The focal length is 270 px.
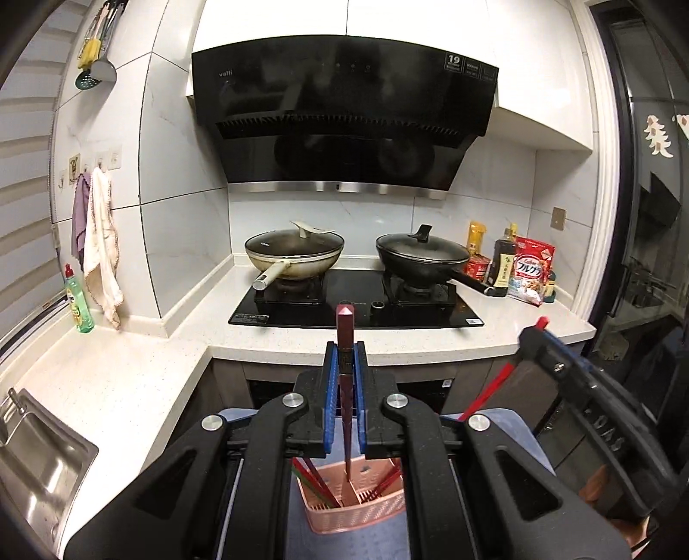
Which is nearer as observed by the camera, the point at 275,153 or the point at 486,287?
the point at 486,287

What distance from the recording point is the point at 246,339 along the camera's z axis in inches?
24.88

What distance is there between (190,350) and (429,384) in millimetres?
650

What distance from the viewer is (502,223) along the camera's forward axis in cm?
110.6

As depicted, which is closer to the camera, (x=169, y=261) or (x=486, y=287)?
(x=486, y=287)

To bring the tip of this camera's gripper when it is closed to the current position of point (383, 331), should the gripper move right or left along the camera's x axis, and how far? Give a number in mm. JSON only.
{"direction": "right", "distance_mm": 103}

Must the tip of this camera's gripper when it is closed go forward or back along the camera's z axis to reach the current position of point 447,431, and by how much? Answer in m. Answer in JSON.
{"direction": "back", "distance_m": 0.065}

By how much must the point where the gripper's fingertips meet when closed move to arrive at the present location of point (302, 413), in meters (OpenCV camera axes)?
(-0.013, 0.006, -0.057)

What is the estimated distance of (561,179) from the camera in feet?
2.711

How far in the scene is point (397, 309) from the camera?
0.810 m

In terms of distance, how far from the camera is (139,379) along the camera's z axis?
431 millimetres

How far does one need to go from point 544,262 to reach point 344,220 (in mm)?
844

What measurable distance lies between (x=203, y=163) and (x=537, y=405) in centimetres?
160.6

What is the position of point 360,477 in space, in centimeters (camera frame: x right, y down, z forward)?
(2.1, 28.0, 29.8)

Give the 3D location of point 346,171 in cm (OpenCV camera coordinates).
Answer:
(0.2, -39.5, 91.6)

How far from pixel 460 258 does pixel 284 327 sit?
551 millimetres

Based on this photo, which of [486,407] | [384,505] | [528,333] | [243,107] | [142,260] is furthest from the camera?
[486,407]

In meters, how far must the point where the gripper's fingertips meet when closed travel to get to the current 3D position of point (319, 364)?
0.520

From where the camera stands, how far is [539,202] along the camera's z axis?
100.8cm

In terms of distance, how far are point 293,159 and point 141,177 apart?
1.785ft

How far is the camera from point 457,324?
731mm

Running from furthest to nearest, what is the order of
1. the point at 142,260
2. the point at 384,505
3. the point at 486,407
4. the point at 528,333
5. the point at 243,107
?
the point at 486,407 > the point at 243,107 > the point at 142,260 > the point at 384,505 > the point at 528,333

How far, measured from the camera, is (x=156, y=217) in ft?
1.768

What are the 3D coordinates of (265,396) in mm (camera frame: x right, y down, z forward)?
(-228, 335, 684)

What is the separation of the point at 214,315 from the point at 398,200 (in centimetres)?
82.9

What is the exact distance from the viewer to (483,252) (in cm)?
115.6

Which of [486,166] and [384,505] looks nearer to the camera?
[384,505]
